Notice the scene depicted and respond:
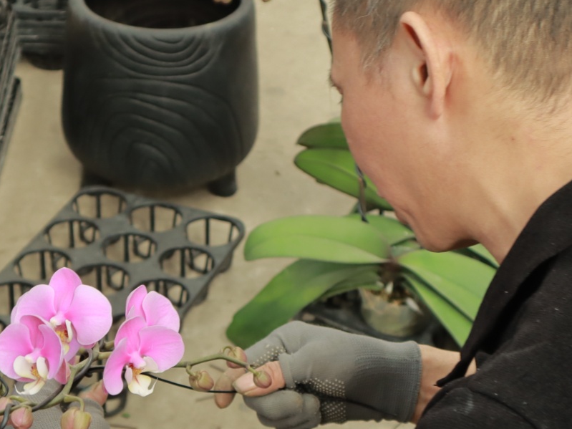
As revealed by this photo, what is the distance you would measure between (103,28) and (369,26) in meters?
1.20

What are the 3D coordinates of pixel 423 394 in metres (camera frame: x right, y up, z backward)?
(0.15, -0.19, -1.30)

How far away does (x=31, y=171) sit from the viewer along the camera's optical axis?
2.37 metres

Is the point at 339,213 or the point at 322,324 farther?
the point at 339,213

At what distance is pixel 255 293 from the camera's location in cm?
211

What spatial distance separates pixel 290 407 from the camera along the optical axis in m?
1.21

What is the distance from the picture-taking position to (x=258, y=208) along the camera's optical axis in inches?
91.1

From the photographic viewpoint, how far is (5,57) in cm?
243

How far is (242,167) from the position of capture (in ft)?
7.96

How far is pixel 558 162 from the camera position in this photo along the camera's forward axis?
2.88 feet

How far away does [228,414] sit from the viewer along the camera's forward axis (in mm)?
1862

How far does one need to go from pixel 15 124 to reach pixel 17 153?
0.11 meters

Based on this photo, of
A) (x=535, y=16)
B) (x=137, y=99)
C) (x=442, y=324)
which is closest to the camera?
(x=535, y=16)

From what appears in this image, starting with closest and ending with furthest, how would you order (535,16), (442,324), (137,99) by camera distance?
(535,16) → (442,324) → (137,99)

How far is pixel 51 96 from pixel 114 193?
1.68ft

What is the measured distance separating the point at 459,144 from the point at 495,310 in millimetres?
125

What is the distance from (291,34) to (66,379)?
221 cm

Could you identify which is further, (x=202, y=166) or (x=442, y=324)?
(x=202, y=166)

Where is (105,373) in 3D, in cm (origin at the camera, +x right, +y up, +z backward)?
(-12, -11, -80)

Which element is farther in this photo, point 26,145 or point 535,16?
point 26,145

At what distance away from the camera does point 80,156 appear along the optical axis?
2225mm

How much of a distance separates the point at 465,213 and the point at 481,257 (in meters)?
0.90

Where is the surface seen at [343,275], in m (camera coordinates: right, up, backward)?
(0.09, -0.09, -1.81)
